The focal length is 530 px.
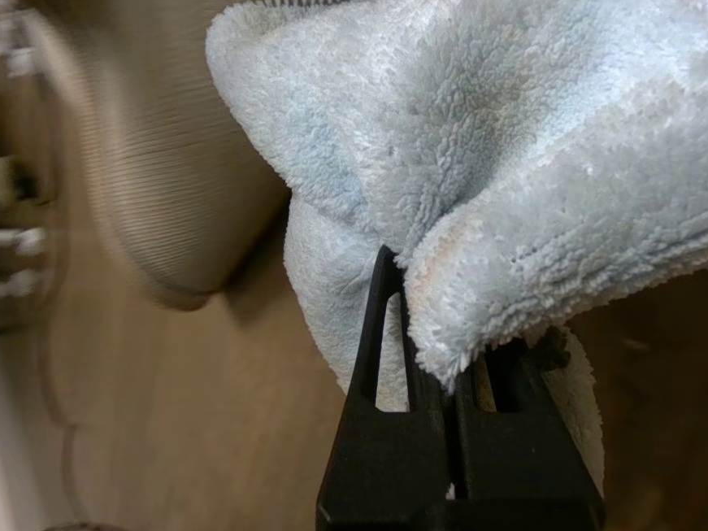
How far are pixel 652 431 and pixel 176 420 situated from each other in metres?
0.505

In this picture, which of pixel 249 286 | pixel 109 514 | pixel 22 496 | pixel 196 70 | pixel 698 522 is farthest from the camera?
pixel 22 496

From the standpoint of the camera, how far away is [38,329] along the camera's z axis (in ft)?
3.659

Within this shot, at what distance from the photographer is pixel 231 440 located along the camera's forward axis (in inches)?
19.40

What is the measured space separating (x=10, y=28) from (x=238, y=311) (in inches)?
36.35

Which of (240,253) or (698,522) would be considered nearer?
(698,522)

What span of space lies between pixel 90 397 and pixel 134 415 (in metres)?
0.205

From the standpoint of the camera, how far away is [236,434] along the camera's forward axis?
1.587 feet

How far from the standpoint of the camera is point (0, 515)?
1.689 m

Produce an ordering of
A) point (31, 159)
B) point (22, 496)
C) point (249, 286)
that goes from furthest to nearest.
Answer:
point (22, 496), point (31, 159), point (249, 286)

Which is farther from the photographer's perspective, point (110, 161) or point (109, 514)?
point (109, 514)

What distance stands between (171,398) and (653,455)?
1.681 feet

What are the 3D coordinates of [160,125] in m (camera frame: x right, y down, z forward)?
(-0.109, -0.080, 0.305)

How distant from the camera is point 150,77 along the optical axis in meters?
0.293

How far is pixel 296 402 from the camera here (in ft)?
1.323

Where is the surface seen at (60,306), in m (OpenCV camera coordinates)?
(-0.523, 0.073, 0.967)

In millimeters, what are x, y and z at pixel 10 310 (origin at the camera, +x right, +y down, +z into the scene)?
(-853, 112, 1352)

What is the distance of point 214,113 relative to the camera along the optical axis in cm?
29.4

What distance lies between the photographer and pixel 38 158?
1028 mm

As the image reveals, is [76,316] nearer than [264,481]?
No

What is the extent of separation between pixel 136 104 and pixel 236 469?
0.335 metres

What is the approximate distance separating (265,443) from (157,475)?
0.920 ft

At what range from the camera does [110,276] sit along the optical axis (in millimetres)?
743
